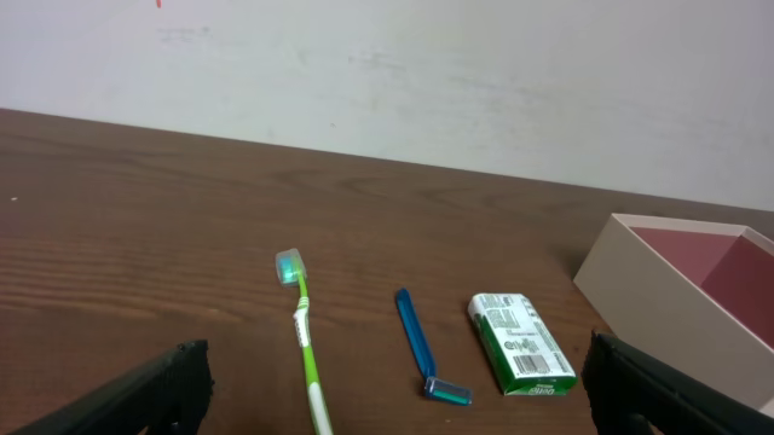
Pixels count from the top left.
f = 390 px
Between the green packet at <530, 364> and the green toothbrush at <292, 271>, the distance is 8.2 inches.
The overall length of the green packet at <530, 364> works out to 3.4 inches.
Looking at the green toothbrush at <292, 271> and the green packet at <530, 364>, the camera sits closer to the green packet.
